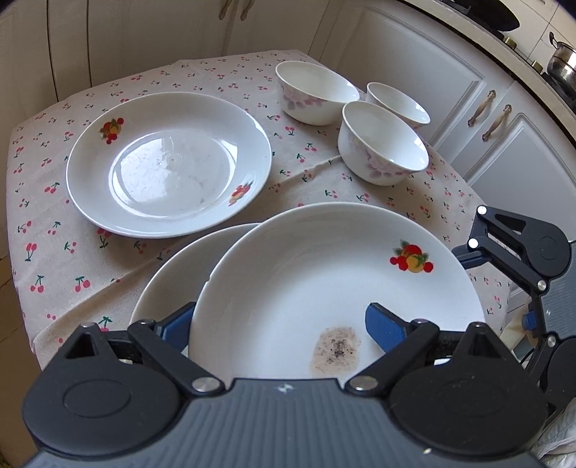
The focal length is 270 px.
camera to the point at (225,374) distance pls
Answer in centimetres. 12.5 centimetres from the camera.
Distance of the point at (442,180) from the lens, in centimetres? Somewhere near 34.2 centimetres.
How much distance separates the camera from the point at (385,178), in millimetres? 255 millimetres, roughly.
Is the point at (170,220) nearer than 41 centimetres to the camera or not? yep
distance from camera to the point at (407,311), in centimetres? Looks like 16.2 centimetres.
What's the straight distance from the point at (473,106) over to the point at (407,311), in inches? My estimate is 28.4 inches.
